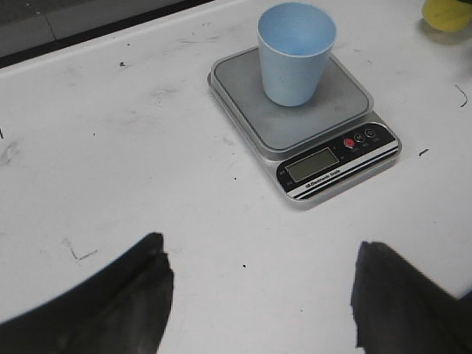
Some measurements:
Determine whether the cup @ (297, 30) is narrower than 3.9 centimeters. no
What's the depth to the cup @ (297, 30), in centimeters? 43.2 centimeters
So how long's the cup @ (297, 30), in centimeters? 9.9 centimeters
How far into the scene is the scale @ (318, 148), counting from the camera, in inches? 17.7 inches
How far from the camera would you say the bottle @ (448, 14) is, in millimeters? 544 millimeters
